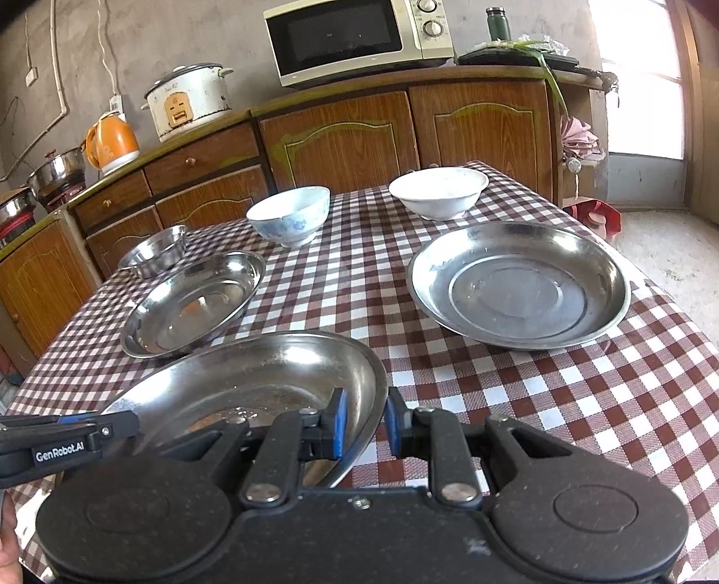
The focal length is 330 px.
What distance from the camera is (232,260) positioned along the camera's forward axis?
0.432 metres

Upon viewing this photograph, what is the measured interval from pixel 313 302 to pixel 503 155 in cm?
67.8

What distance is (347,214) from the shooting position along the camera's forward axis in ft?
1.793

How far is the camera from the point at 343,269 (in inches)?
15.64

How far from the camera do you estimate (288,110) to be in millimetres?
683

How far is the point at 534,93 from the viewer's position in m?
0.613

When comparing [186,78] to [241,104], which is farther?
[241,104]

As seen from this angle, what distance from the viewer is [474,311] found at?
11.08 inches

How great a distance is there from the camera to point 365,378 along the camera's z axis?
16.3cm

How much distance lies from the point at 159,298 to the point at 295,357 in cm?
32.7

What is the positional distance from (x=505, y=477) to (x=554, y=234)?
13.13 inches

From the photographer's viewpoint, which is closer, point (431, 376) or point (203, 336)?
point (431, 376)

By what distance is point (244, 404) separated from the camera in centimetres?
19.7

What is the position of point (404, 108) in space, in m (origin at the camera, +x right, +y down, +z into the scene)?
(0.103, -0.487, 0.675)

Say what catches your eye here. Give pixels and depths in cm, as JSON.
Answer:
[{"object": "rice cooker", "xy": [188, 101], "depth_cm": 74.4}, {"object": "microwave oven", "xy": [354, 37], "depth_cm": 62.5}]

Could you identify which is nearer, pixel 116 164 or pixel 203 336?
pixel 203 336

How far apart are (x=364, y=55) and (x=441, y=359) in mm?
800

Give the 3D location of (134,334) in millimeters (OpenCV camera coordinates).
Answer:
(-286, 24, 351)
